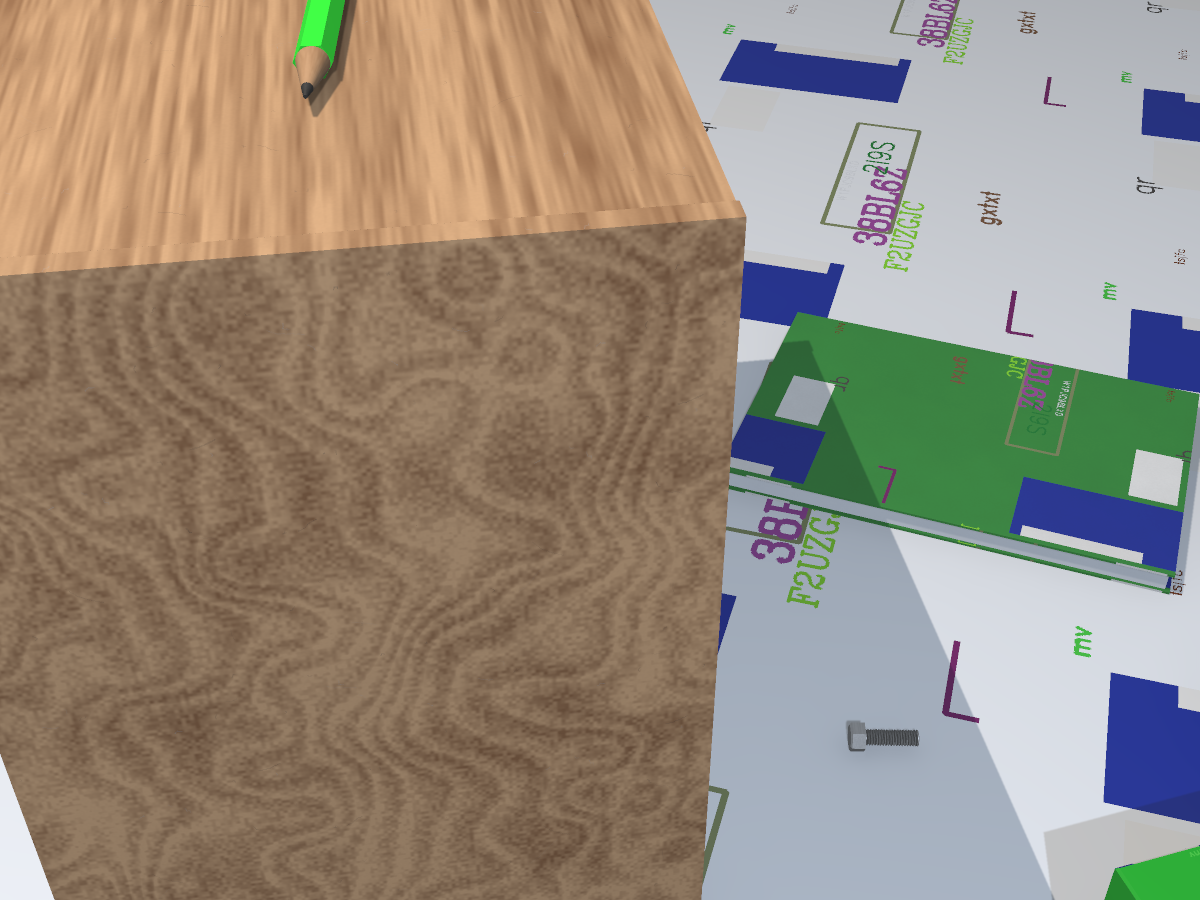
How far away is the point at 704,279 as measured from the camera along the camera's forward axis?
323 mm

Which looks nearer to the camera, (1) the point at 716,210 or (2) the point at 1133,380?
(1) the point at 716,210

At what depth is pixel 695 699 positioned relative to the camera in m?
0.404

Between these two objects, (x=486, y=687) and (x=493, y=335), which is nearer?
(x=493, y=335)

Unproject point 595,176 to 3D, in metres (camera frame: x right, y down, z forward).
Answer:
(-0.001, -0.058, 0.329)

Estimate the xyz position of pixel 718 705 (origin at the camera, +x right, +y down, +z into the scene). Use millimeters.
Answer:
(44, 94, 571)

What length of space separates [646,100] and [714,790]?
0.894 feet

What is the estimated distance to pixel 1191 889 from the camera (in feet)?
1.389

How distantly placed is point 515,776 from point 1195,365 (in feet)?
1.515

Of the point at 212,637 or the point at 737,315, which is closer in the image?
the point at 737,315

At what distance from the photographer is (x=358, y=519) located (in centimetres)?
34.9

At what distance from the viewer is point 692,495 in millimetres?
360

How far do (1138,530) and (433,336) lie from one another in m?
0.403

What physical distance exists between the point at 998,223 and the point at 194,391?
60.7 cm

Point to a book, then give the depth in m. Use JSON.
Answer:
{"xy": [973, 449], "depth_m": 0.671}

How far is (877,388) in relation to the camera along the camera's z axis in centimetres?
70.5

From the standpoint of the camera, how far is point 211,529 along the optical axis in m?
0.345

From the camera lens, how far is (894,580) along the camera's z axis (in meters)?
0.622
